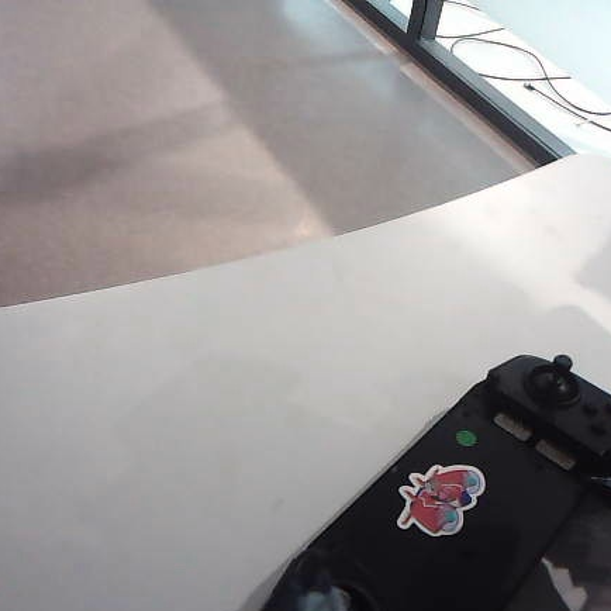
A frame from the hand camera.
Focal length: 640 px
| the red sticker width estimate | 34 millimetres |
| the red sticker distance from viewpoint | 303 millimetres |
